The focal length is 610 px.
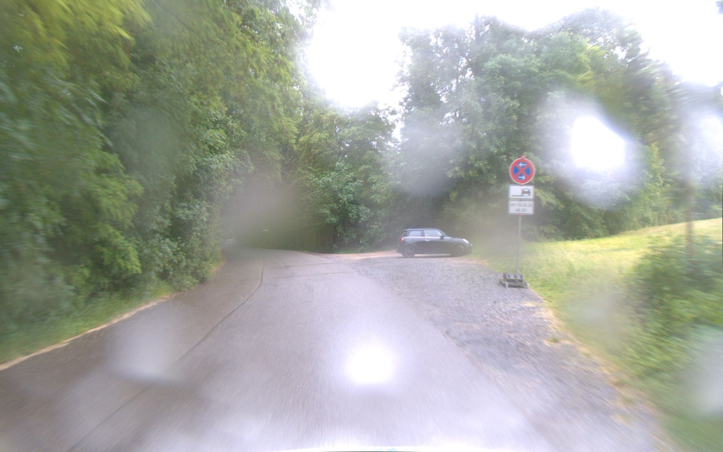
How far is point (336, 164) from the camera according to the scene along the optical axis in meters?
47.0

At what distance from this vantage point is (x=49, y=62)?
7743mm

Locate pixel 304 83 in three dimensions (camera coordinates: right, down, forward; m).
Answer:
(-2.20, -4.63, 21.29)

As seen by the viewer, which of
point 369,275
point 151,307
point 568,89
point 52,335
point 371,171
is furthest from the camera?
point 371,171

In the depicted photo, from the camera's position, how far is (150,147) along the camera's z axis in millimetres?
14216

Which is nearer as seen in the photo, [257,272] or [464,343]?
[464,343]

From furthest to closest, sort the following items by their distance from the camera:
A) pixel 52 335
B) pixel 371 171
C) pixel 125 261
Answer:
pixel 371 171 → pixel 125 261 → pixel 52 335

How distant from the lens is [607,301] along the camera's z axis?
9.23 metres

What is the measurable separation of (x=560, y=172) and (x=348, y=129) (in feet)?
54.8

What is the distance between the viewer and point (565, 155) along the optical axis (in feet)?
131

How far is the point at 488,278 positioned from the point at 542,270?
5.65 feet

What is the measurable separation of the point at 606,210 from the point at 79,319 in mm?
37539

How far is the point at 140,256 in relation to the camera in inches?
537

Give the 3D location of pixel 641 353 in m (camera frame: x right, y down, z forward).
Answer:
(3.11, 1.43, 6.91)

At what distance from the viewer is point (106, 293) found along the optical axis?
12.7 m

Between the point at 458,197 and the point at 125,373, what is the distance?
1320 inches

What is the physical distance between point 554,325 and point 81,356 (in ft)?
22.5

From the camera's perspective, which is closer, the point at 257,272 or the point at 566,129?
the point at 257,272

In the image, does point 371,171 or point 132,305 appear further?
point 371,171

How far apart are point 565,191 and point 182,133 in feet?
87.5

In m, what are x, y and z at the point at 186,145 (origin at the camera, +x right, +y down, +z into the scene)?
(-4.31, -1.76, 14.51)

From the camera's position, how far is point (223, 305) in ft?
43.8

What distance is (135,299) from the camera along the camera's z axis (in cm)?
1360
